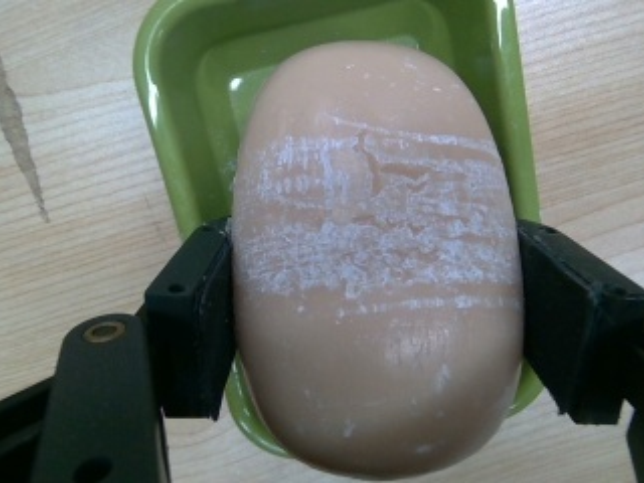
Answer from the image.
Along the viewing direction, how far away is the surface at (556, 141)?
I'd estimate 14.4 cm.

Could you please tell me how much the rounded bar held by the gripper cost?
Sorry, I can't tell its price.

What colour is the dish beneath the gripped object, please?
Green.

Tell me which of the surface at (391, 121) and the surface at (172, 244) is more distant from the lens.
The surface at (172, 244) is deeper.

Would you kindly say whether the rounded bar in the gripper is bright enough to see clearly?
Yes, it's clearly lit.

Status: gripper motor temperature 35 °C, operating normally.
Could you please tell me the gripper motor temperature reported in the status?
The reported gripper motor temperature is 35 °C.

How much more distant from the viewpoint is the surface at (596, 242) than the green soap dish at (176, 121)?
The surface at (596, 242) sits 3.9 cm further back.

